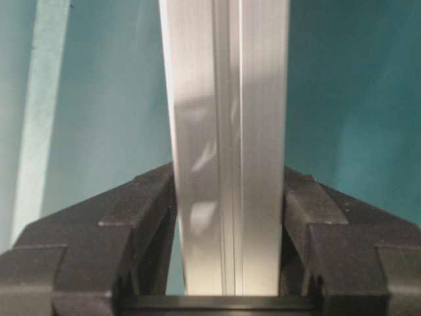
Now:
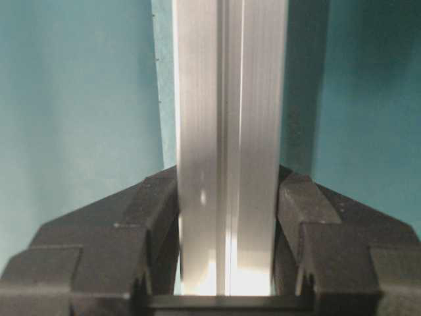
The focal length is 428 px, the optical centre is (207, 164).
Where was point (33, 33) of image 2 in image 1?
out of view
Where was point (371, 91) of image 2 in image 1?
hidden
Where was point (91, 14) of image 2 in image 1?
out of view
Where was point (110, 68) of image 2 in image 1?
out of view
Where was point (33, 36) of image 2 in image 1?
out of view
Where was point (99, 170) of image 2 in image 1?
out of view
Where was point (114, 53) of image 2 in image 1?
out of view
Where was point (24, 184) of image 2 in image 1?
out of view
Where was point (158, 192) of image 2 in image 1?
on the gripper
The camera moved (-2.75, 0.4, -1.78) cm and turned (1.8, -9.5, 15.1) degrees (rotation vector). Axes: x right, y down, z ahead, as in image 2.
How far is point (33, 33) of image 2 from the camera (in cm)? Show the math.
Match in image 1: out of view, so can't triangulate
Depth by eye: about 18.7 cm
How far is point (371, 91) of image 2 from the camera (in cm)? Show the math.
Match in image 1: hidden, so can't triangulate
Depth by eye: about 20.4 cm
